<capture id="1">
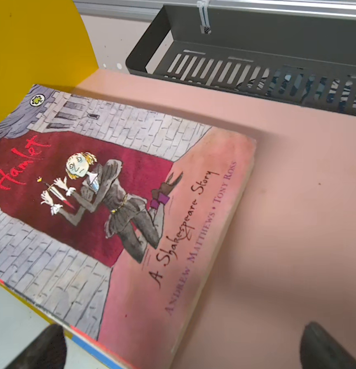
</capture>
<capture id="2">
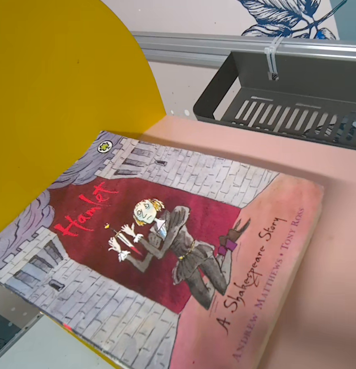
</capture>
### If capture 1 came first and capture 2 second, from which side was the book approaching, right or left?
Left.

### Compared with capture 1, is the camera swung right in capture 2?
No.

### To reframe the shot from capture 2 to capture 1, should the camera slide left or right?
Right.

